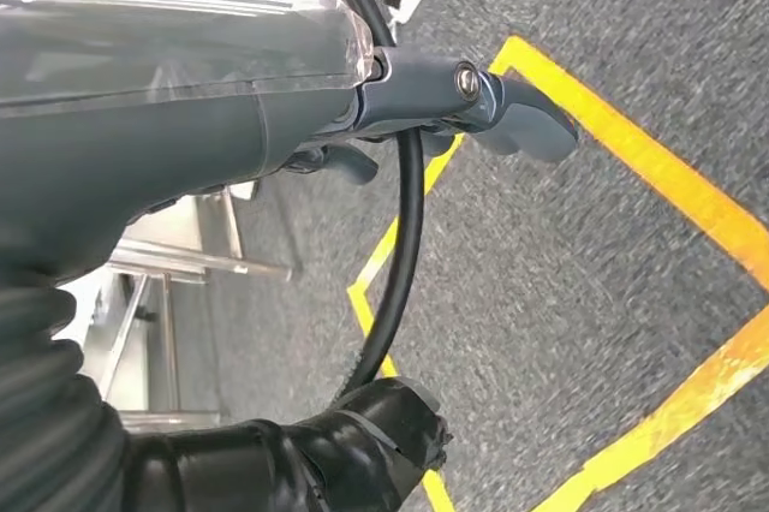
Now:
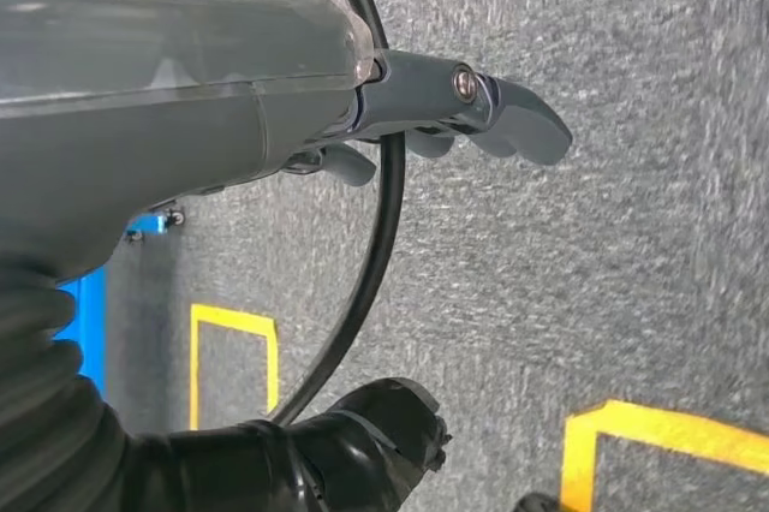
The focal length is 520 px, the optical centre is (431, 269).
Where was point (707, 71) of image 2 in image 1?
out of view
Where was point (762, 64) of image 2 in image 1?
out of view
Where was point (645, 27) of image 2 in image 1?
out of view
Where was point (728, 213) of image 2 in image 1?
out of view
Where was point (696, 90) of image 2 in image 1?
out of view
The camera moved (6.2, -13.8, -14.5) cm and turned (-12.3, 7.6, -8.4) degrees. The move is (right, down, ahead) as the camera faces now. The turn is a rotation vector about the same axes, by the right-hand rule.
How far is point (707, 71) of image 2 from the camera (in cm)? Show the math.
Match in image 1: out of view, so can't triangulate
Depth by eye ≈ 20.9 cm
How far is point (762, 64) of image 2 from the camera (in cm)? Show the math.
Match in image 1: out of view, so can't triangulate
Depth by eye ≈ 19.6 cm
